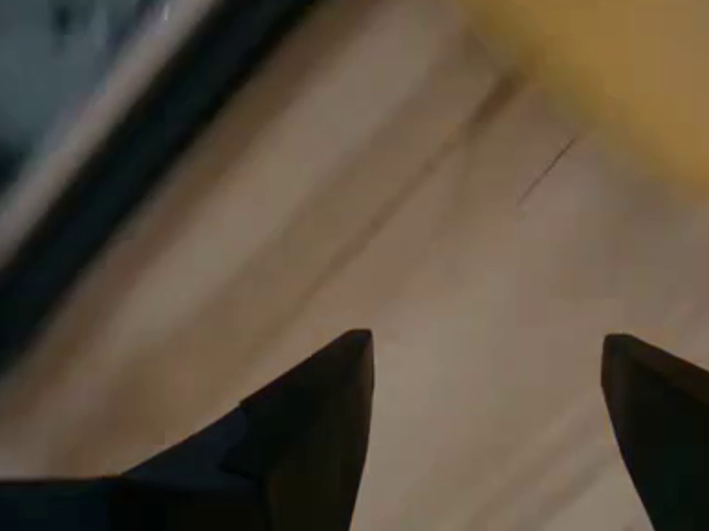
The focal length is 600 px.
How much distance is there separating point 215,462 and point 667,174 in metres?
0.166

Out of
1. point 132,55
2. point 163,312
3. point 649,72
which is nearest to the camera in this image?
point 649,72

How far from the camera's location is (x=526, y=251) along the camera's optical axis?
189 millimetres

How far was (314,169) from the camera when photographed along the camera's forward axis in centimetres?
20.2

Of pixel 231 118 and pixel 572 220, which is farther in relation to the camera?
pixel 231 118

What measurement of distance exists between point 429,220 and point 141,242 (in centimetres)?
10.3

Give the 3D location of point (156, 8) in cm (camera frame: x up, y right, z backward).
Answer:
(8.7, -6.6, -20.8)

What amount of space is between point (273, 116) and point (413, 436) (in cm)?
12.0

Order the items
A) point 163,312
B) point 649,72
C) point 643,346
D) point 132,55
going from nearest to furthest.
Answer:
point 643,346
point 649,72
point 132,55
point 163,312

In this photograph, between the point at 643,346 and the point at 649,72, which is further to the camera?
the point at 649,72

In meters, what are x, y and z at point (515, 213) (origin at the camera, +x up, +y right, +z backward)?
(0.017, 0.053, -0.188)

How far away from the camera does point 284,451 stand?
2.55 inches

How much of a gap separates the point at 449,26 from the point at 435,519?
168 mm

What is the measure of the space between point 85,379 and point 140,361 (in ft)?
0.078

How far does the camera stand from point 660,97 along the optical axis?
0.166 meters

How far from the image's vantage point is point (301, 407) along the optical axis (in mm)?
76

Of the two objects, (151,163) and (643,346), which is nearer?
(643,346)

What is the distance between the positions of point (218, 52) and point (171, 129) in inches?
1.17

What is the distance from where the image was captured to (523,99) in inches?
7.18

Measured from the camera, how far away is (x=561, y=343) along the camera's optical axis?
7.48 inches

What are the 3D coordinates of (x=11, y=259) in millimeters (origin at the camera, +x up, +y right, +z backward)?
(2, -114, -216)

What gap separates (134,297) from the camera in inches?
8.85

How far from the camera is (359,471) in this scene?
9.6cm
